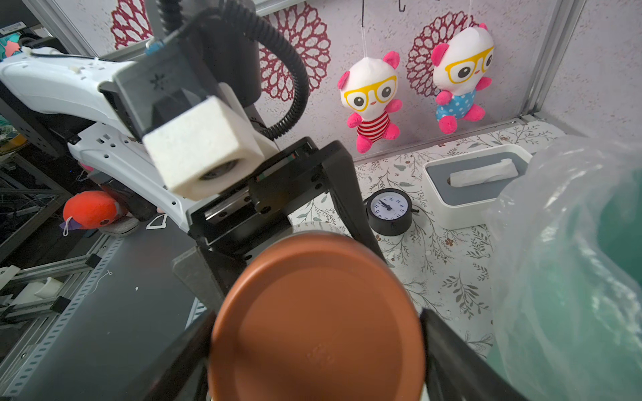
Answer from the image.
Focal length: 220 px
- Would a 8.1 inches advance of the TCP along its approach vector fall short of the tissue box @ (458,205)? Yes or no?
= yes
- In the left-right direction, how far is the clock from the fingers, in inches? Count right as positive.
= 5.5
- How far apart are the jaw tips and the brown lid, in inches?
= 0.8
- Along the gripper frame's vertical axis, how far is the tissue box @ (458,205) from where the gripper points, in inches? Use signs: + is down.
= 3.8
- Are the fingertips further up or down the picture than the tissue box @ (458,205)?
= down
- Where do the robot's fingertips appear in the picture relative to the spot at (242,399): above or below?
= above
